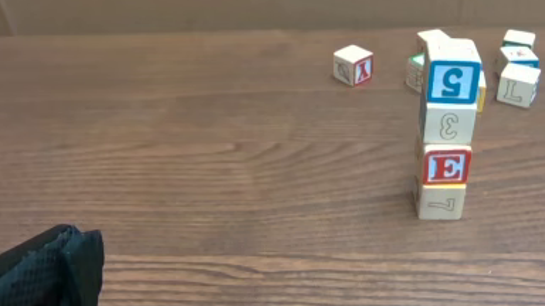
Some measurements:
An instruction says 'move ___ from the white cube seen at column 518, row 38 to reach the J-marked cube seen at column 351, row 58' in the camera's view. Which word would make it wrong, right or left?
right
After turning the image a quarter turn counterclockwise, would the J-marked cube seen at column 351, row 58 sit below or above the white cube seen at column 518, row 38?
below
